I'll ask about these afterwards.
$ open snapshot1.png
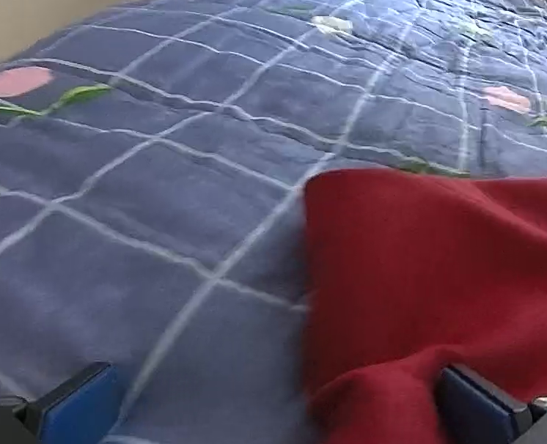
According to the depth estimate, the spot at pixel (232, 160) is 24.3 cm from the camera.
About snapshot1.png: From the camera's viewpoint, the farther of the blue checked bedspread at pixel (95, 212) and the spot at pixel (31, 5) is the spot at pixel (31, 5).
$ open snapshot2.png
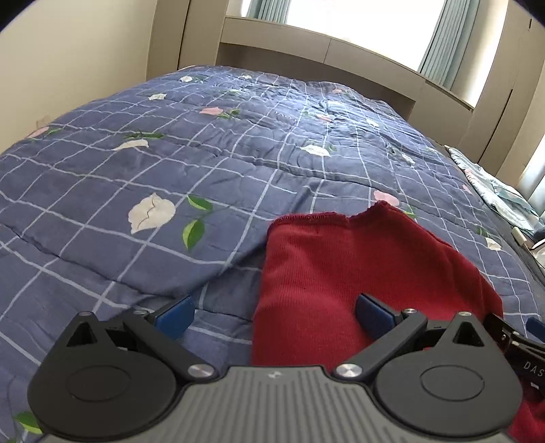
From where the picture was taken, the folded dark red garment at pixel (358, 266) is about 16.5 cm away.
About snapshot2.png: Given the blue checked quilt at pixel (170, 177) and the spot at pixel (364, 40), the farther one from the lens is the spot at pixel (364, 40).
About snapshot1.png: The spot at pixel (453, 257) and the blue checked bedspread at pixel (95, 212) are 12.9 cm apart.
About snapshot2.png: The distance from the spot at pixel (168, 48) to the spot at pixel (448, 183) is 181.3 cm.
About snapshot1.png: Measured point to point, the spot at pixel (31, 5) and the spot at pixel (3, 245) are 125.1 cm apart.
